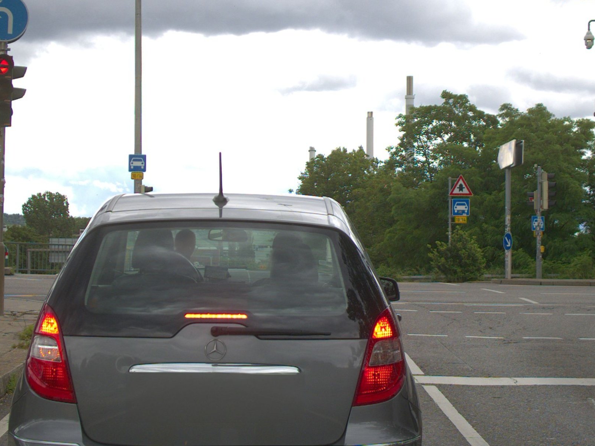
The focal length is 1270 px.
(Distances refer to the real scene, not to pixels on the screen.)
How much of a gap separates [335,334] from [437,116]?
233 feet

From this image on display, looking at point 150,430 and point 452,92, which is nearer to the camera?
point 150,430

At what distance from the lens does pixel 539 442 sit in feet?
27.8

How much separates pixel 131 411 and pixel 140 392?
0.09 m

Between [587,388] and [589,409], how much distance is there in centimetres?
124

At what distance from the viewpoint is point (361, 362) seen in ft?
16.8

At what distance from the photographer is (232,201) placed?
18.5 ft

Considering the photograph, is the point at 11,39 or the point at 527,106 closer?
the point at 11,39

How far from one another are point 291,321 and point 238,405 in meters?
0.55

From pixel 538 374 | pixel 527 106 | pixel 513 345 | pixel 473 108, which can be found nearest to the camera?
pixel 538 374

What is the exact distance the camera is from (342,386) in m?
5.08

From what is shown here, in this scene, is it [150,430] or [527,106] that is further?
[527,106]

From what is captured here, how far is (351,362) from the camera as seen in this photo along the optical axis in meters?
5.11

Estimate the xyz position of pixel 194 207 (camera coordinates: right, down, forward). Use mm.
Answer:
(-472, -71, 5856)

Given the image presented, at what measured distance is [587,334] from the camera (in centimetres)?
1645

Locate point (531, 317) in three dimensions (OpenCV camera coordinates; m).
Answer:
(3.48, 1.40, 19.02)

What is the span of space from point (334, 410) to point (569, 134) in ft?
178

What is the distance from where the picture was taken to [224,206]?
562cm

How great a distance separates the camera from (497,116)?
74.2 metres

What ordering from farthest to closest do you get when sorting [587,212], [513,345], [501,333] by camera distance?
[587,212]
[501,333]
[513,345]

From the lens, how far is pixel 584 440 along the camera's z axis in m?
8.58

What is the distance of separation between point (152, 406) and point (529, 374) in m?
7.55

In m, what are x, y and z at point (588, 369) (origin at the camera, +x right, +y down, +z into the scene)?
(2.85, 1.43, 12.53)
